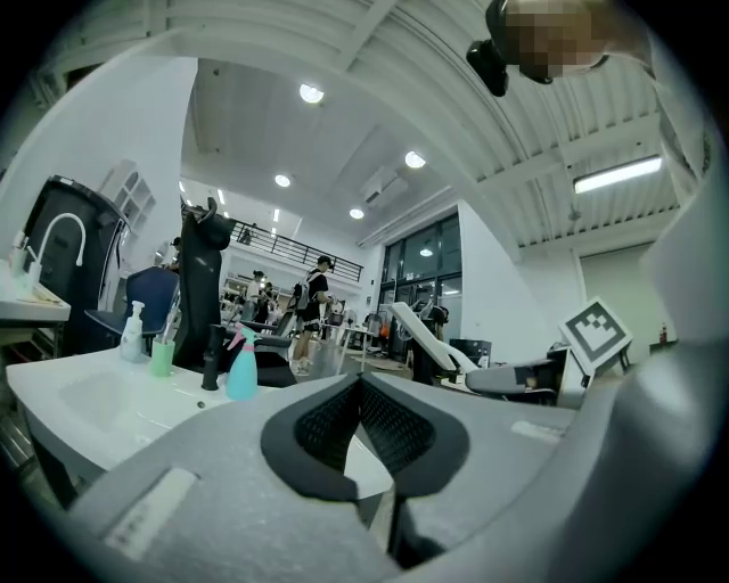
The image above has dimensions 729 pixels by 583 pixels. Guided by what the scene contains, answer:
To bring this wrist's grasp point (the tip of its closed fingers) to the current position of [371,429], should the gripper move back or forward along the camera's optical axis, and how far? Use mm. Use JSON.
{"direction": "back", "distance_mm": 23}

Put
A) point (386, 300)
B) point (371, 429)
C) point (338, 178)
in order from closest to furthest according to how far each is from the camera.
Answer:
point (371, 429)
point (338, 178)
point (386, 300)

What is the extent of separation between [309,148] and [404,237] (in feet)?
13.496

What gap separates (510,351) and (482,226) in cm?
271.8

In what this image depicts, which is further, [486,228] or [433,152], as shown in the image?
[486,228]

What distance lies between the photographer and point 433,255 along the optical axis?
472.2 centimetres

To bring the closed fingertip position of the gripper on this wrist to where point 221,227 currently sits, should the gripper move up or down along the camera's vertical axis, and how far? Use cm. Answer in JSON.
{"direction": "up", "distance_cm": 37.3}

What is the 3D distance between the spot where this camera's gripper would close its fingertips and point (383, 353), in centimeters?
539.5

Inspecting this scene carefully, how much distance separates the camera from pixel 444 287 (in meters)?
4.229

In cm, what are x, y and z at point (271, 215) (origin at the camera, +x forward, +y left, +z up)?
(550.9, 321.4, 264.7)

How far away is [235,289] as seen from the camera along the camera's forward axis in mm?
4768

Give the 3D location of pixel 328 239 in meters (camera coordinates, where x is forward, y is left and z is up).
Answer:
(6.557, 1.279, 1.954)

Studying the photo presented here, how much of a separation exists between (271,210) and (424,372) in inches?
261.93

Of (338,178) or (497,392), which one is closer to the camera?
(497,392)

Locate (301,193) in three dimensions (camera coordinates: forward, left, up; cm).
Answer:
(517.7, 201.1, 324.4)

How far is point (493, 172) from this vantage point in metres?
1.432

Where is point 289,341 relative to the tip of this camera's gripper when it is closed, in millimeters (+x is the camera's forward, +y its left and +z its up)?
(423, 244, -119)

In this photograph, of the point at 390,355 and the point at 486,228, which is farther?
the point at 390,355

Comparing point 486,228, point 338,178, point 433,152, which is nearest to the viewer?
point 433,152

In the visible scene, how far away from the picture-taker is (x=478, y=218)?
134.36 inches

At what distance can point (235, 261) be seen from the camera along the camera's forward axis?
185.77 inches

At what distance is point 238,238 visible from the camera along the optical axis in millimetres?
4865

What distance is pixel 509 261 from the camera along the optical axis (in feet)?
8.971

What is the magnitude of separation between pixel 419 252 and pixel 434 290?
1.501m

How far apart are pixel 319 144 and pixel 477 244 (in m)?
4.600

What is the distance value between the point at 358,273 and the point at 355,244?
127.7 cm

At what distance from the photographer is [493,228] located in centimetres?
199.7
